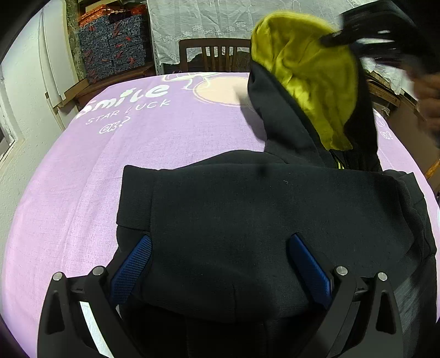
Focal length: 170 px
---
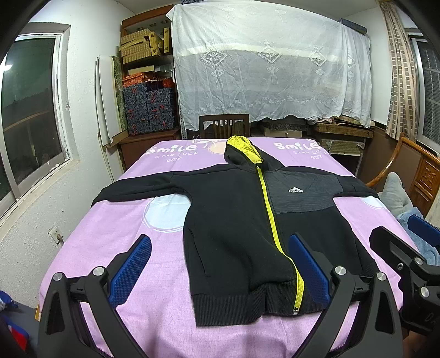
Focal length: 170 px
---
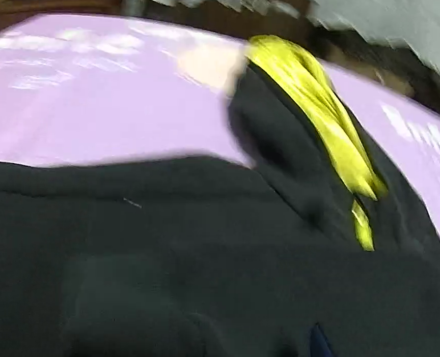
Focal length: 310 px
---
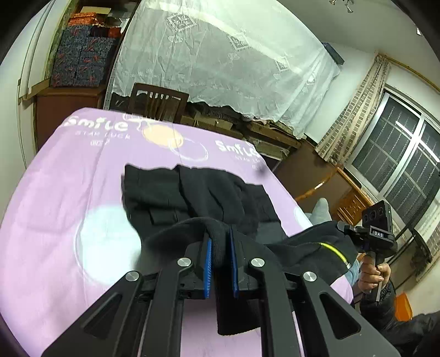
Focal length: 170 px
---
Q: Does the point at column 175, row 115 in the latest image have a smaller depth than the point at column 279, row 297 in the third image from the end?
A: Nope.
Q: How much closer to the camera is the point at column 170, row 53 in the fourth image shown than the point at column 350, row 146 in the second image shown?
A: 44.9 centimetres.
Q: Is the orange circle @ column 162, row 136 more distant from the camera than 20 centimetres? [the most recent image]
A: Yep.
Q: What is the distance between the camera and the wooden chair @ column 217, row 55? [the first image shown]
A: Roughly 57.7 centimetres.
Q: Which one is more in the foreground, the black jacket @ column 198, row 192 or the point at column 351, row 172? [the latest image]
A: The black jacket @ column 198, row 192.
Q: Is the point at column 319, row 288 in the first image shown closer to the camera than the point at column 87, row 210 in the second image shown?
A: Yep.
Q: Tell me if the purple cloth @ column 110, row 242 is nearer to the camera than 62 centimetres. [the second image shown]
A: Yep.
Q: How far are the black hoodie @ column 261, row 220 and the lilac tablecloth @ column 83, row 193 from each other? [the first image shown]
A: Roughly 18.8 centimetres.
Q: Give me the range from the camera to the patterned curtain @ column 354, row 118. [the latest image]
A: Roughly 102.1 centimetres.
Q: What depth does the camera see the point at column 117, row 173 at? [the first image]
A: Roughly 16.3 centimetres.
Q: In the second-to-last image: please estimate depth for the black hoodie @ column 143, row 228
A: Roughly 16.6 centimetres.
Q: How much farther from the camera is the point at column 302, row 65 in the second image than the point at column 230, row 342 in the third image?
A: 87.5 centimetres.
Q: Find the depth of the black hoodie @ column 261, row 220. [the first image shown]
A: Roughly 11.1 centimetres.
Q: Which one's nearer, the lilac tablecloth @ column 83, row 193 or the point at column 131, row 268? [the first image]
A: The point at column 131, row 268.
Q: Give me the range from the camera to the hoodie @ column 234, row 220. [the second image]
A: Roughly 31.0 centimetres.
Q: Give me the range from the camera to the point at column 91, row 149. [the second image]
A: Roughly 103.8 centimetres.
